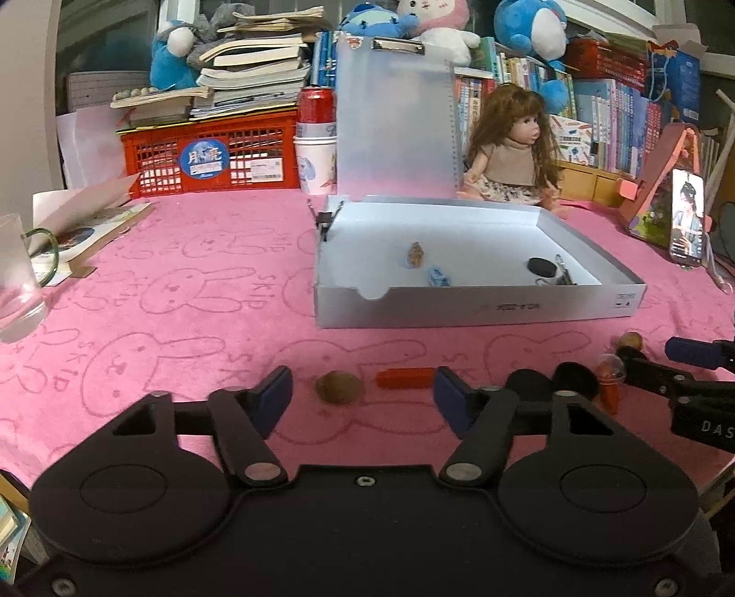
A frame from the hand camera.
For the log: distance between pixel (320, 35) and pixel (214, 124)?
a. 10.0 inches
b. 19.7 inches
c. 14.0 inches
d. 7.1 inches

a

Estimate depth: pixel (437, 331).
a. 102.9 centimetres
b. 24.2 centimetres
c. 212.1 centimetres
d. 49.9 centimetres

b

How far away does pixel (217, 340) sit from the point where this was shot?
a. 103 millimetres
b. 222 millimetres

b

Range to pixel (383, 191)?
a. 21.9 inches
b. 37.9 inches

a

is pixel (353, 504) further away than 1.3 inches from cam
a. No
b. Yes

b

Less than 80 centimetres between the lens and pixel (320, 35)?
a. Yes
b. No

a

